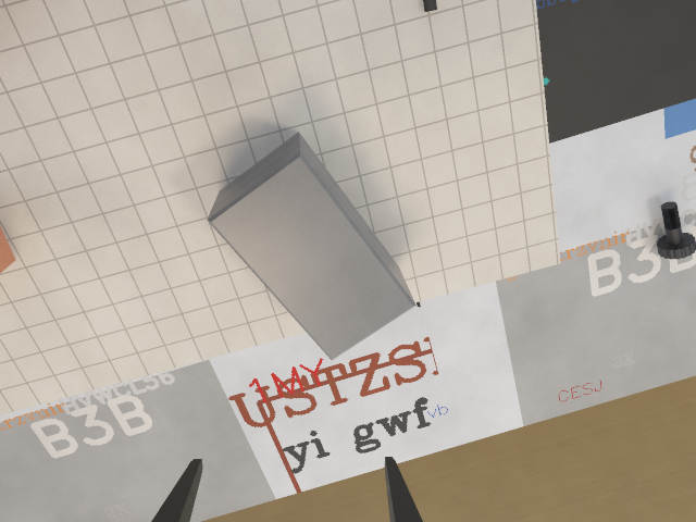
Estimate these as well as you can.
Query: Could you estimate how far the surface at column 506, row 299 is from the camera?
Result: Approximately 12.7 in.
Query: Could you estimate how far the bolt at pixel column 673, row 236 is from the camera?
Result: Approximately 11.9 in.
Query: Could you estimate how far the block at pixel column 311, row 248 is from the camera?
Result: Approximately 9.6 in.
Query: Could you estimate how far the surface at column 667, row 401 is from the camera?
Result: Approximately 30.0 in.
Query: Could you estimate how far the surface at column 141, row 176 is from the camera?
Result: Approximately 10.7 in.
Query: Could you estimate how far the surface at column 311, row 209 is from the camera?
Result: Approximately 9.3 in.
